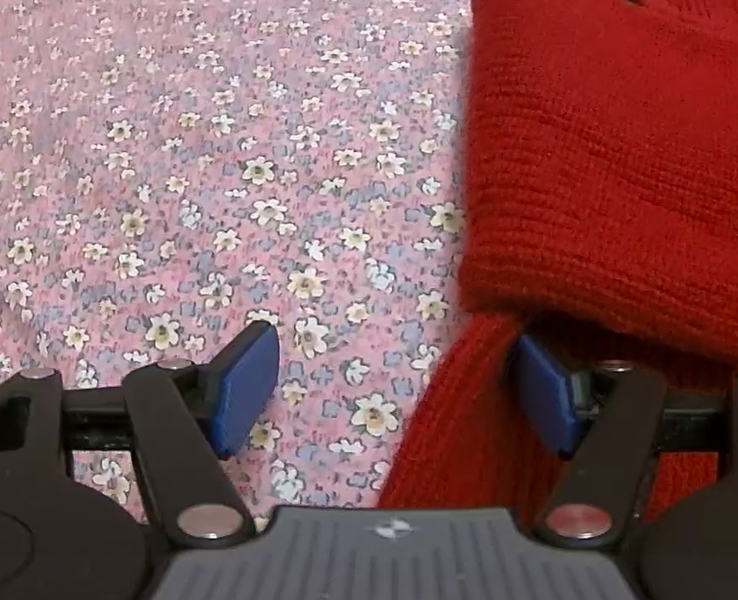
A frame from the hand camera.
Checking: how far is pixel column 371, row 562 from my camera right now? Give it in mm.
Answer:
60 mm
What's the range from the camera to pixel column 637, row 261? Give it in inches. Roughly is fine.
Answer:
5 in
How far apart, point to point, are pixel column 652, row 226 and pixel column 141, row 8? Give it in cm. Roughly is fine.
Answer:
28 cm
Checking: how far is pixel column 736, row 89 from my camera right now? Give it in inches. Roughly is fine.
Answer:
7 in
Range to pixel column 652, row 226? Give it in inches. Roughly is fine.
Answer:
6 in
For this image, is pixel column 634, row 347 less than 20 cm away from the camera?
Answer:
Yes
